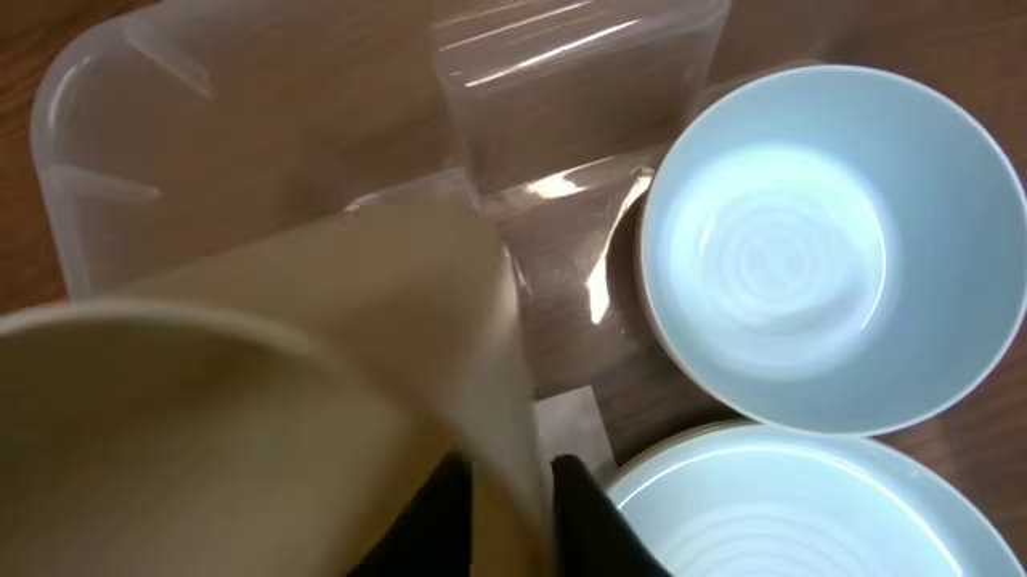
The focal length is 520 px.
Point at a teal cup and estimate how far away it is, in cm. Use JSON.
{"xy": [832, 263], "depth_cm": 20.5}
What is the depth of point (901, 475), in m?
0.195
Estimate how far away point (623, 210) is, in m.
0.239
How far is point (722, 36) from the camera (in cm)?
24.0
